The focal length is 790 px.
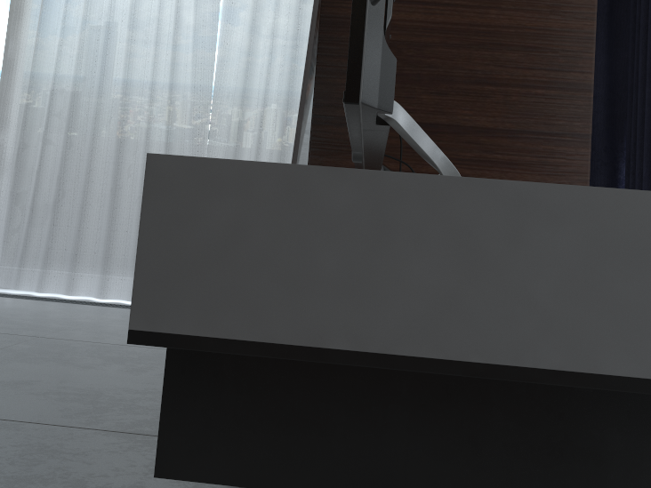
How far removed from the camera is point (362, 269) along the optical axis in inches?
32.4

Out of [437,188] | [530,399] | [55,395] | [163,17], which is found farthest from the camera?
[163,17]

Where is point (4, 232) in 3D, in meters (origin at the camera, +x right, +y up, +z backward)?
(-1.64, 0.06, -4.01)

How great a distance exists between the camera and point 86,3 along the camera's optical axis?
3948 millimetres

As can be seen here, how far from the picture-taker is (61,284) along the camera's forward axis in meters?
4.03

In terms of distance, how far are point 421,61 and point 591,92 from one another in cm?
49

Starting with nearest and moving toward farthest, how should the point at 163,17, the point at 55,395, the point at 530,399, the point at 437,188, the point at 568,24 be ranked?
the point at 437,188 < the point at 530,399 < the point at 55,395 < the point at 568,24 < the point at 163,17

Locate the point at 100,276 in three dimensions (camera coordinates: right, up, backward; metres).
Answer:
(-1.13, -0.16, -3.98)

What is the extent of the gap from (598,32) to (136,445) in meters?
3.18

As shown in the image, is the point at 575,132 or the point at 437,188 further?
the point at 575,132

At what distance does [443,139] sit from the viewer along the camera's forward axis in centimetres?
223

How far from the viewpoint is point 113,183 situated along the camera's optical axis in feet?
13.0

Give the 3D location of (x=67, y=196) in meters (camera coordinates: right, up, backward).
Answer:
(-1.32, 0.24, -4.00)

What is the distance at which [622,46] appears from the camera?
3852mm

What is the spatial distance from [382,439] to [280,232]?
325mm

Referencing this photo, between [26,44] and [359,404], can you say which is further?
[26,44]

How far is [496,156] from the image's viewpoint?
7.29ft

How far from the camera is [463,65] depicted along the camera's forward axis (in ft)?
7.30

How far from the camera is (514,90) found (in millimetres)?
2218

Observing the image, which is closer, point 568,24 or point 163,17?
point 568,24

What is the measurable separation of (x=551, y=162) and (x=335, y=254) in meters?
1.54

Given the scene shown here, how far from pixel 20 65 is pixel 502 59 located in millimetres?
2813

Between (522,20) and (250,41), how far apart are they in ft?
6.44
